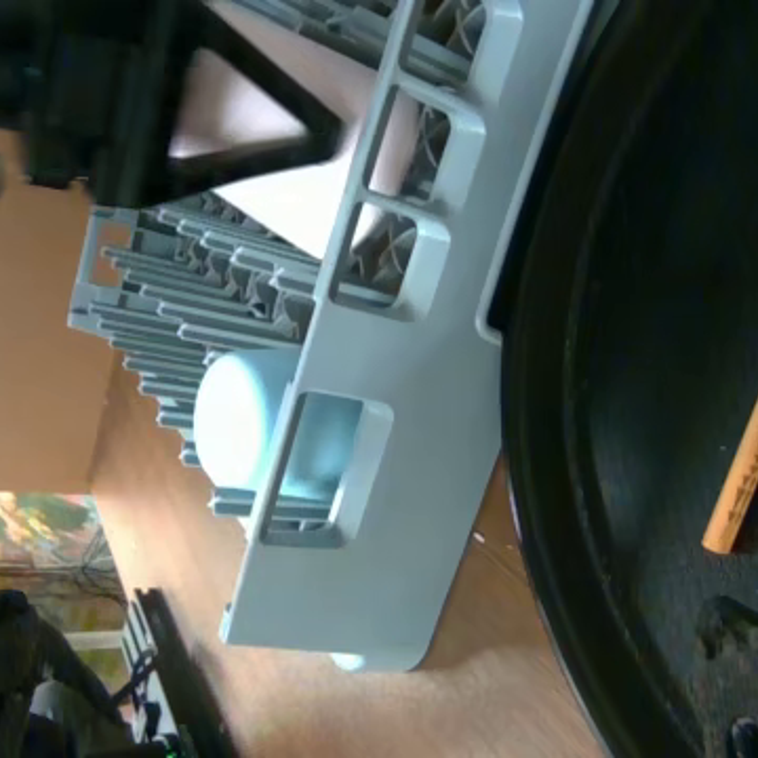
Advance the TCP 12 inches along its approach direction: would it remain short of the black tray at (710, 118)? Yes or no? no
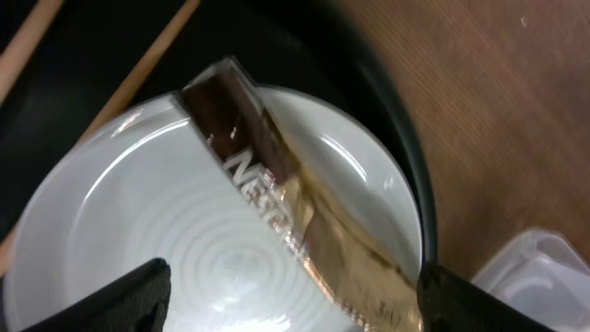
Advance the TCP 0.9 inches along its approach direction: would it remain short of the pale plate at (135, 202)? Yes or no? yes
